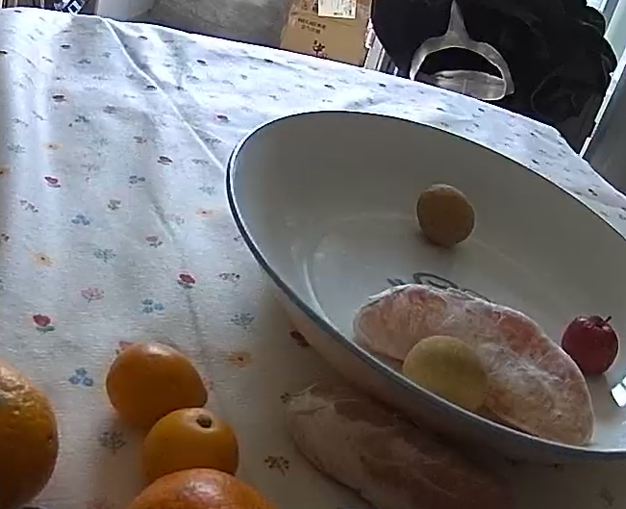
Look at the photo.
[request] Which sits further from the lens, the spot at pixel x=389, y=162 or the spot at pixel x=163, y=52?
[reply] spot at pixel x=163, y=52
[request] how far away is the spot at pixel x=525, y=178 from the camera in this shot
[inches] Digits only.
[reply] 14.0
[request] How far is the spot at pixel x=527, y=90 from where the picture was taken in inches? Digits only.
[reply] 46.9
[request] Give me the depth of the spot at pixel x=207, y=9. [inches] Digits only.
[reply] 110.5
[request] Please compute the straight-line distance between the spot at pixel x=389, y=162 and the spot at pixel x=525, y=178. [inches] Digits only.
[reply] 2.9
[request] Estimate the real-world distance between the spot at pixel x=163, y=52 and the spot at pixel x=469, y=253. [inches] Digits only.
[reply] 9.7
